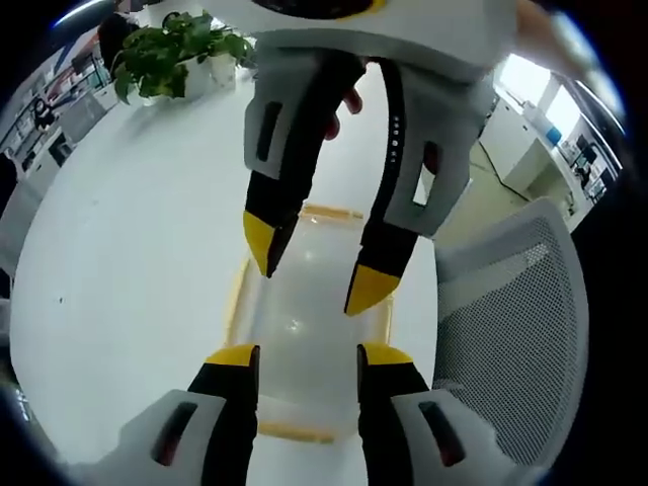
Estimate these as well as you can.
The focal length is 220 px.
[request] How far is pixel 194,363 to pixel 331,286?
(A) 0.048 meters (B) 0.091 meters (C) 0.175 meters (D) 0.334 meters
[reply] C
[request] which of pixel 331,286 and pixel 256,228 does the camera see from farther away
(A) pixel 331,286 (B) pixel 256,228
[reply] A
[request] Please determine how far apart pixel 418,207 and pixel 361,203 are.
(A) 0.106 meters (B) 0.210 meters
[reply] B
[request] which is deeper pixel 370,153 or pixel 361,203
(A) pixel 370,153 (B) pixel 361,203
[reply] A
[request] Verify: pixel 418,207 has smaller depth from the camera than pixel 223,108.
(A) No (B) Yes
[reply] B
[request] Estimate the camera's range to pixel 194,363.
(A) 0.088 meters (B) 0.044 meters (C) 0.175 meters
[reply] C
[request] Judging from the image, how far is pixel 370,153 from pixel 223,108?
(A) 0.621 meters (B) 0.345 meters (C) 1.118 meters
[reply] B
